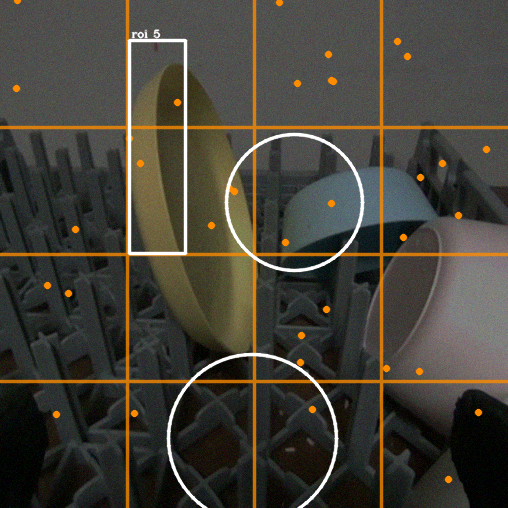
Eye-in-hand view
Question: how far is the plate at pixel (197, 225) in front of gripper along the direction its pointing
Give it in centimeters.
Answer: 23 cm

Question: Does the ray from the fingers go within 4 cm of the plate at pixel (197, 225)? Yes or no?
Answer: no

